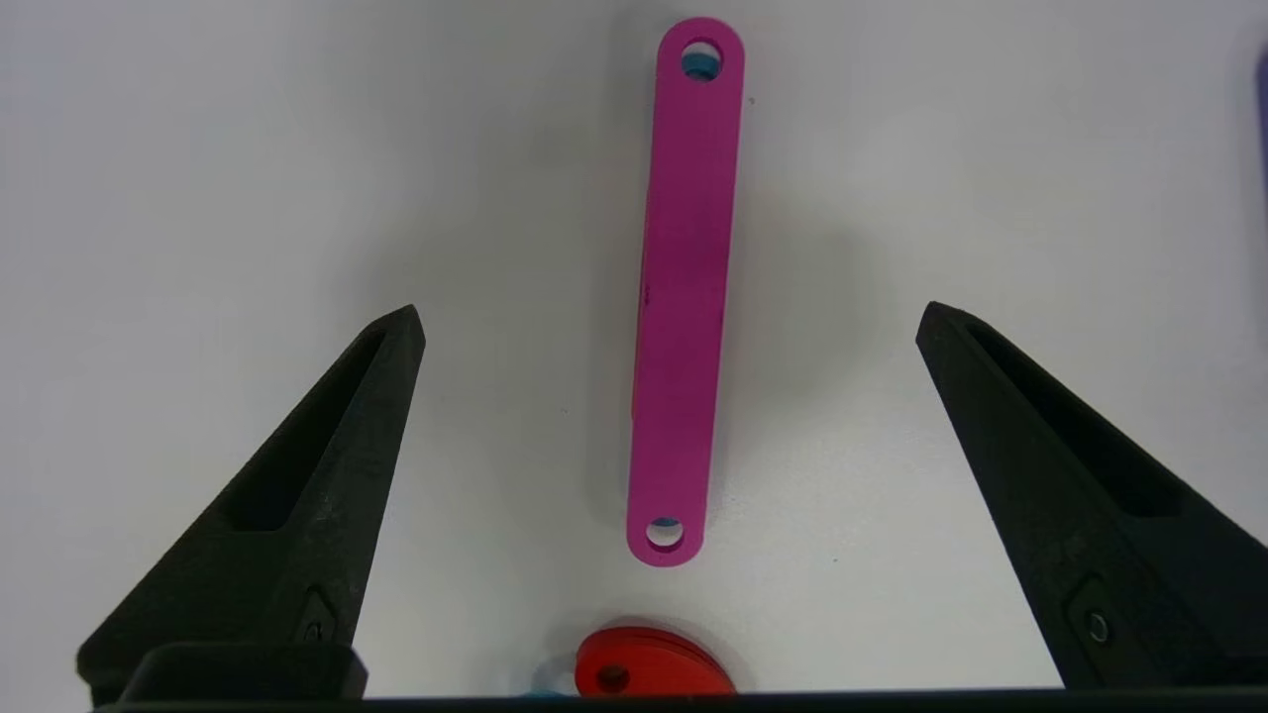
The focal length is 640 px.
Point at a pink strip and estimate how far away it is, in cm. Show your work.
Position in the image: (697, 105)
Edges: (641, 289), (724, 295)
Apparent size = sqrt((724 - 641)^2 + (295 - 289)^2) = 83 px
Physical size: about 2.0 cm
Distance from the camera = focal length * physical size / apparent size = 640 * 2.0 / 83 = 15.4 cm
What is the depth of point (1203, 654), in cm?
6.2
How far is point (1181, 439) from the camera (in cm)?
17.2
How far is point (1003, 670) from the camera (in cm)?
18.2
